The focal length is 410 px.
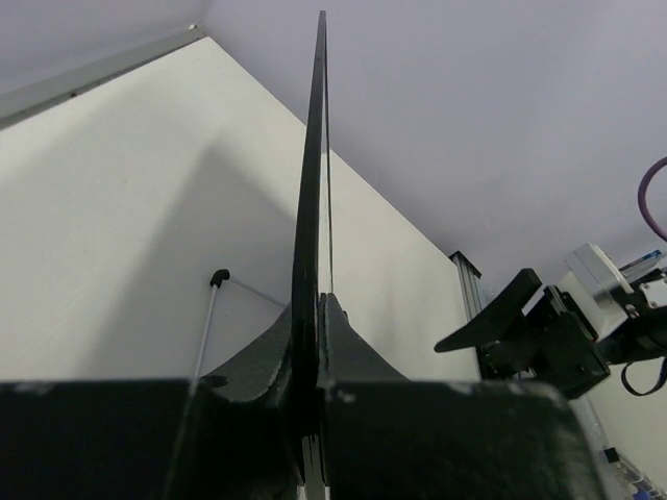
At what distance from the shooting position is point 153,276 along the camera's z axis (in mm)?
359

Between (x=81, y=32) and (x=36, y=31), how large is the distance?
0.067 m

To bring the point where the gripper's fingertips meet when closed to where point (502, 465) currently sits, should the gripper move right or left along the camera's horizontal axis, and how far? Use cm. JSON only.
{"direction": "right", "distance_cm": 1.8}

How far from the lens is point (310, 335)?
0.099 m

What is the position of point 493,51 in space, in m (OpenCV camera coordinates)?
(0.285, -0.357, 0.714)

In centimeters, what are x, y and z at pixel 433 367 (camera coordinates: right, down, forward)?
(15.3, 17.0, 61.7)

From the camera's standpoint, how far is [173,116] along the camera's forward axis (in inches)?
20.07

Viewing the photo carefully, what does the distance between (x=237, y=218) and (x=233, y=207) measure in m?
0.015

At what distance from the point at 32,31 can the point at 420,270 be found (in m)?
0.654

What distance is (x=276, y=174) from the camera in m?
0.608

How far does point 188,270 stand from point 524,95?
0.679m

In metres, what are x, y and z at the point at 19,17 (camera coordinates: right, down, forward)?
(-0.265, -0.201, 0.345)

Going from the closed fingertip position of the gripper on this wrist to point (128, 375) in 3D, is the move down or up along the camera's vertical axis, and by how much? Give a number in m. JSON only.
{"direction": "down", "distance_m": 0.071}

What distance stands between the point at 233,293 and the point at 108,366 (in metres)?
0.144

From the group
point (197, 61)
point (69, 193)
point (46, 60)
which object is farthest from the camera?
point (197, 61)

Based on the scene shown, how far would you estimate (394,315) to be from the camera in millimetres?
621

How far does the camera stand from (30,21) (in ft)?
1.174

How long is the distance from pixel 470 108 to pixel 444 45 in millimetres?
127

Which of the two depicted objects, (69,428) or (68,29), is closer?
(69,428)

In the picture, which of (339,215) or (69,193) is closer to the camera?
(69,193)

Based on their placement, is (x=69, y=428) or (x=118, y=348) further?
(x=118, y=348)

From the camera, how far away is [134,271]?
35.0 centimetres

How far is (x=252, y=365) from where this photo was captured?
0.271ft

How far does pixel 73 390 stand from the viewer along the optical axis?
1.32 inches

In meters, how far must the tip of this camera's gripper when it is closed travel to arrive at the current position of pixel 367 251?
0.530

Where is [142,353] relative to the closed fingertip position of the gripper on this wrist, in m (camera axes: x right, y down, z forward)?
(-0.141, 0.059, 0.164)

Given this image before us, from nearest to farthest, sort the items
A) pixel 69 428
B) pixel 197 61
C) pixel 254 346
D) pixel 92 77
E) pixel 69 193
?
pixel 69 428
pixel 254 346
pixel 69 193
pixel 92 77
pixel 197 61
